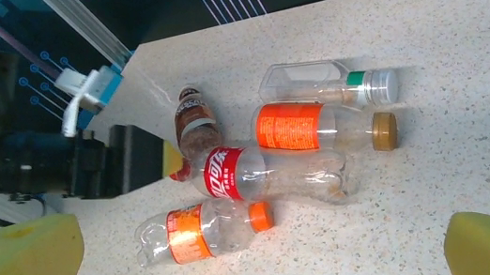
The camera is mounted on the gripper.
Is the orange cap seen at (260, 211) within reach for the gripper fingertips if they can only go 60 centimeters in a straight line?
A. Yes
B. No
A. Yes
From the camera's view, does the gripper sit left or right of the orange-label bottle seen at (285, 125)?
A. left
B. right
A. left
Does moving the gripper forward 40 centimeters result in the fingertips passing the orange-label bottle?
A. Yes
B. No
A. Yes
